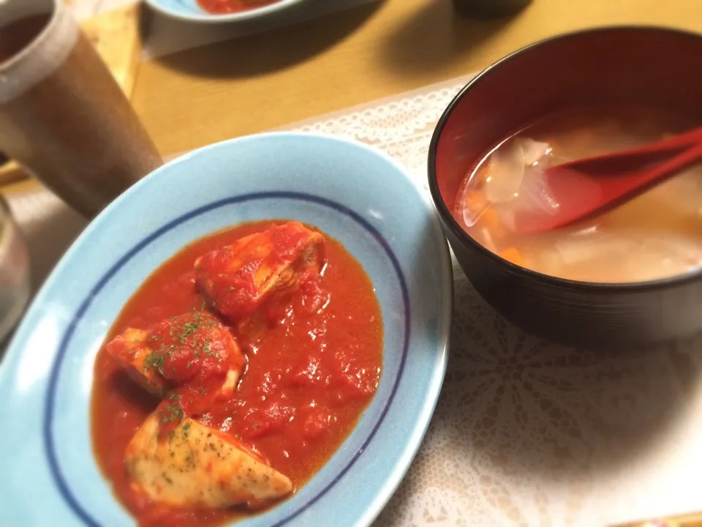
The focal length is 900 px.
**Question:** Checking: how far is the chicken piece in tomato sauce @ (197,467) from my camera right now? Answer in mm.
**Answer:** 372 millimetres

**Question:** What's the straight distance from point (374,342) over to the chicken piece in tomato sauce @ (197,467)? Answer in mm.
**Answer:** 93 millimetres

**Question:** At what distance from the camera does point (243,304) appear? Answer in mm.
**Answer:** 418 millimetres

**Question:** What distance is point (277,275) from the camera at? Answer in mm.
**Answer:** 423 millimetres

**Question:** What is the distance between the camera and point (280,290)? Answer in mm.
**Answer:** 427 millimetres

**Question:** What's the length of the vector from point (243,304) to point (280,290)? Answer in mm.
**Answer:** 19 millimetres

